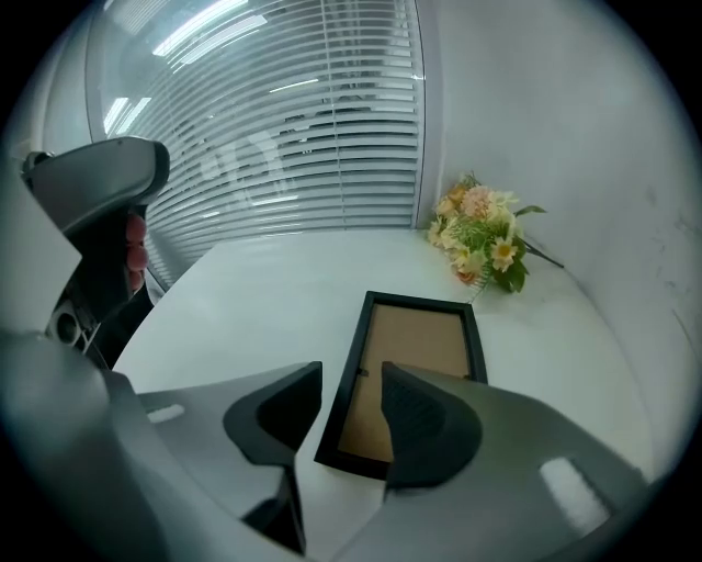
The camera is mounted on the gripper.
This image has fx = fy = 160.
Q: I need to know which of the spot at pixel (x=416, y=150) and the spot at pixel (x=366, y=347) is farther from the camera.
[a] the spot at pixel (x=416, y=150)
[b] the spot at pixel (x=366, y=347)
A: a
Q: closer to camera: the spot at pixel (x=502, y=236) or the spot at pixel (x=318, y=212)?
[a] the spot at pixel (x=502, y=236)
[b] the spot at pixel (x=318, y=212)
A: a
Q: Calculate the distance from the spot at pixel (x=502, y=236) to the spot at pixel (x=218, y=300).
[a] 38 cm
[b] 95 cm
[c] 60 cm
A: a
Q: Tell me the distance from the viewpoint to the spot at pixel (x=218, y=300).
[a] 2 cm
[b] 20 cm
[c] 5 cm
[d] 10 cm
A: b
